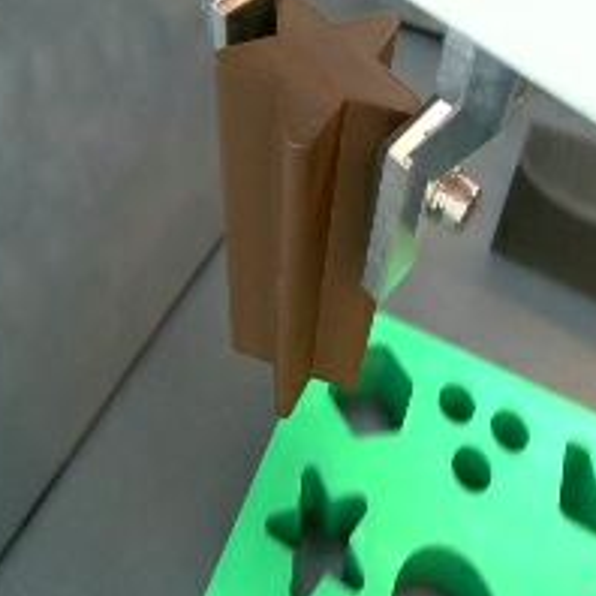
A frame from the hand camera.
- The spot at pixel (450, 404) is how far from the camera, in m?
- About 0.31 m.
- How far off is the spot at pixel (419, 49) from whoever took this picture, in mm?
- About 565 mm.
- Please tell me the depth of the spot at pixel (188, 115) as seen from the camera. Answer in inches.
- About 16 in.
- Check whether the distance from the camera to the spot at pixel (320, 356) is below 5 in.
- Nope.
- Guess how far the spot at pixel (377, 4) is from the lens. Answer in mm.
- About 586 mm.
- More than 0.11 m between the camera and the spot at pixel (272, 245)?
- Yep.
